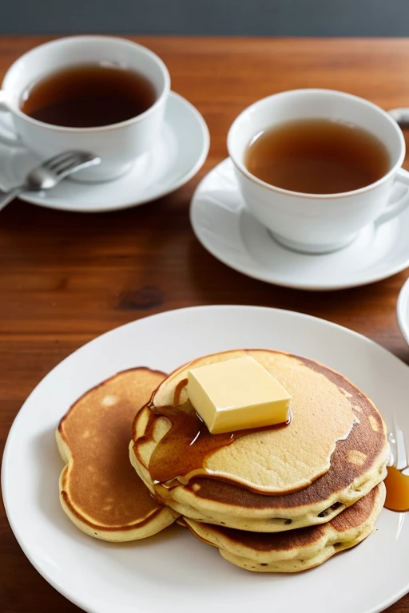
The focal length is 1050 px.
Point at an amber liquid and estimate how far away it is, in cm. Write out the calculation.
Pixel: (318, 157)
Edges: (246, 154), (390, 160)
Size in the image = sqrt((390 - 246)**2 + (160 - 154)**2) = 144 px
Actual size ~ 8.2 cm
Distance = focal length * actual size / size in the image = 1050 * 8.2 / 144 = 59.8 cm
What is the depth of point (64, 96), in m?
0.660
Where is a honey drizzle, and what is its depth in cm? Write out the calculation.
Pixel: (186, 443)
Edges: (136, 451), (290, 417)
Size in the image = sqrt((290 - 136)**2 + (451 - 417)**2) = 158 px
Actual size ~ 6.6 cm
Distance = focal length * actual size / size in the image = 1050 * 6.6 / 158 = 43.9 cm
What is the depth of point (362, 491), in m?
0.436
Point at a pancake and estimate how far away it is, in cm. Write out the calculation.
Pixel: (286, 506)
Edges: (156, 496), (387, 451)
Size in the image = sqrt((387 - 156)**2 + (496 - 451)**2) = 235 px
Actual size ~ 9.6 cm
Distance = focal length * actual size / size in the image = 1050 * 9.6 / 235 = 42.9 cm
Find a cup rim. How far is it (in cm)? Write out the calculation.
Pixel: (311, 195)
Edges: (227, 142), (404, 148)
Size in the image = sqrt((404 - 227)**2 + (148 - 142)**2) = 177 px
Actual size ~ 9.5 cm
Distance = focal length * actual size / size in the image = 1050 * 9.5 / 177 = 56.4 cm
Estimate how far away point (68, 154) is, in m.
0.615
